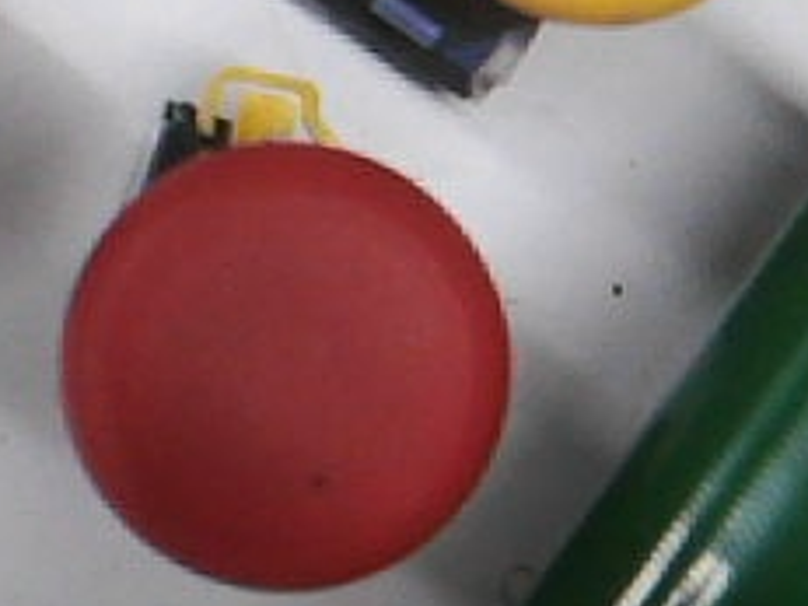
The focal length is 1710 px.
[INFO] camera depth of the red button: 143mm
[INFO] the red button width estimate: 37mm
